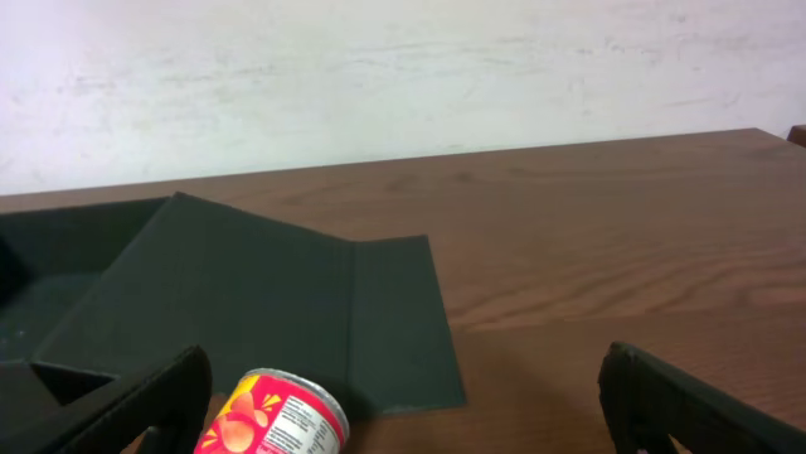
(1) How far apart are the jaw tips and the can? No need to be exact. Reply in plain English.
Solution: My estimate: 13 cm.
